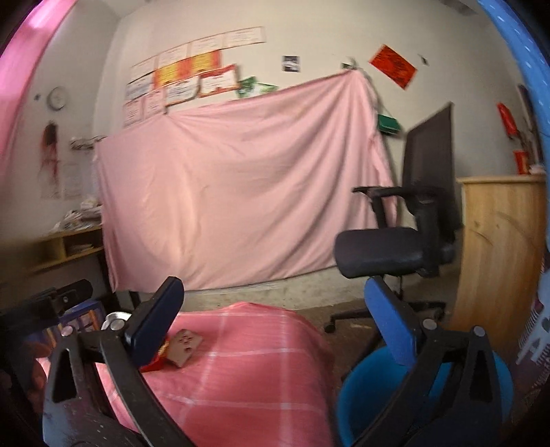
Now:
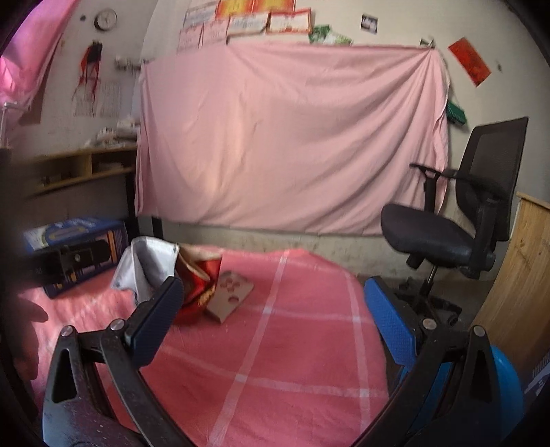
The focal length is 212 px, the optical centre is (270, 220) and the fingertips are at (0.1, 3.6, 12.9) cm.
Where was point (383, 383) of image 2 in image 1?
[304, 398]
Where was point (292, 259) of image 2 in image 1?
[234, 311]
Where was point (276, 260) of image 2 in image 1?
[221, 314]
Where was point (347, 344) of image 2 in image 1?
[276, 370]
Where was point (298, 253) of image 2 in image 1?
[239, 305]
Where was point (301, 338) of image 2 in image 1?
[237, 370]
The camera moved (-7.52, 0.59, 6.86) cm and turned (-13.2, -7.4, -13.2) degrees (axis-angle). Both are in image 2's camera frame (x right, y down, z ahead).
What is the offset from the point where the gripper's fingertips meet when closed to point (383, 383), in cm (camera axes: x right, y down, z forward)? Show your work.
Match in image 1: (304, 398)
Lens distortion: too large to triangulate
Depth by eye ≈ 11.9 cm
Right of the camera ≈ 9.5 cm
Down from the camera ≈ 13.9 cm
Offset = (right, down, depth) - fingertips = (9.5, 13.9, 11.9) - (0.1, 3.6, 12.9) = (9.4, 10.3, -1.0) cm
If I closed now, would that point be between the fingertips? no
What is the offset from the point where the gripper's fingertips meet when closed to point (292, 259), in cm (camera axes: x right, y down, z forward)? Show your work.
Match in image 1: (234, 311)
Lens distortion: too large to triangulate
Depth by eye ≈ 30.9 cm
Right of the camera = (x - centre x) * depth / focal length = (292 - 270) * 30.9 / 212 = 3.2 cm
Down from the camera = (y - centre y) * depth / focal length = (259 - 220) * 30.9 / 212 = 5.7 cm
Offset = (right, down, depth) - fingertips = (3.2, 5.7, 30.9) - (0.1, 3.6, 12.9) = (3.1, 2.1, 18.0) cm
If I closed now, would that point be between the fingertips? no
